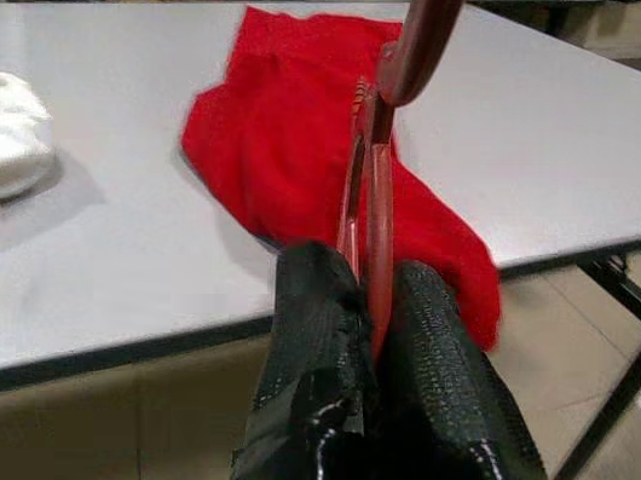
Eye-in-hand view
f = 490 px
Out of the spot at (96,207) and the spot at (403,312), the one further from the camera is the spot at (96,207).
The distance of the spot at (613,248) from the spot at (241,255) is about 23.8 centimetres.
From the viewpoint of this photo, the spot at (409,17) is 5.9 centimetres away.
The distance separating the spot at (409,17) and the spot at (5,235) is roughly 28.7 centimetres.
